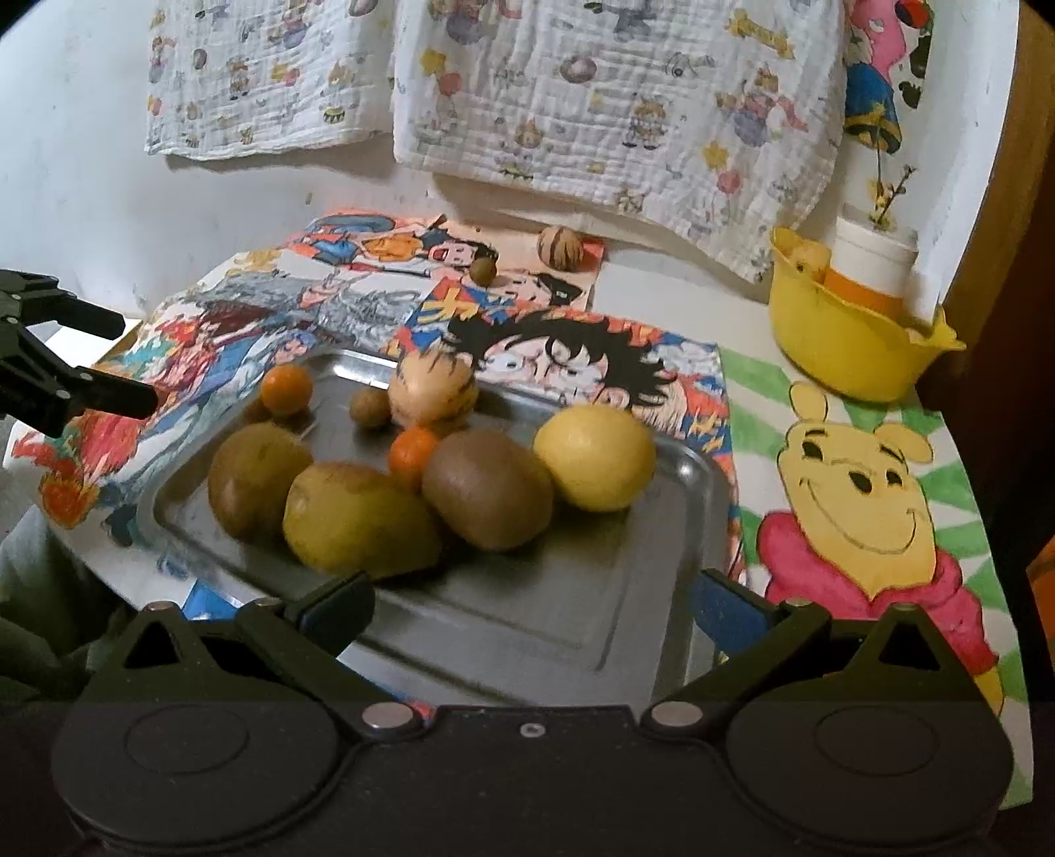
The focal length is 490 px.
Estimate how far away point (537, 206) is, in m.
0.503
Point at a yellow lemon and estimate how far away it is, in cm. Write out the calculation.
Pixel: (595, 457)
Opposite edges: (570, 407), (632, 504)
Apparent span = √((632 - 570)² + (504 - 407)²) = 115 px
Physical span ≈ 5.8 cm
Depth = focal length · physical span / apparent span = 490 · 5.8 / 115 = 24.7 cm
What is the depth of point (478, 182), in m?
0.492
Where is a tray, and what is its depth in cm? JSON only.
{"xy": [647, 593], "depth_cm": 22.7}
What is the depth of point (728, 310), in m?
0.487
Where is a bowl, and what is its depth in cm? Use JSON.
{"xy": [850, 349], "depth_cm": 34.3}
